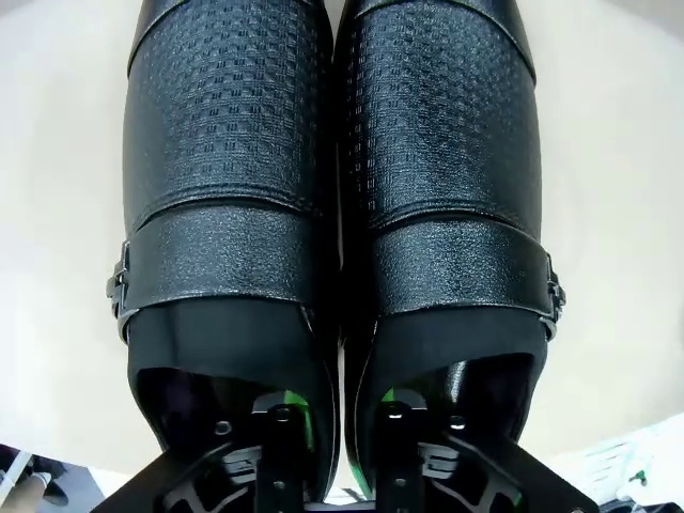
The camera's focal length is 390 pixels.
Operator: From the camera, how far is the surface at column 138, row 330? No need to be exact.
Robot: Approximately 9 centimetres.
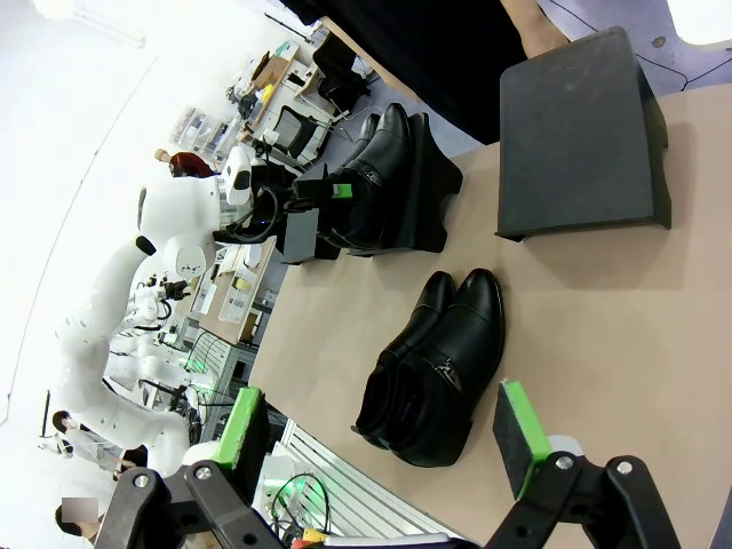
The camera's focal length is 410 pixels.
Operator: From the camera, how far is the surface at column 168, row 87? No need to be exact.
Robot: Approximately 438 centimetres.
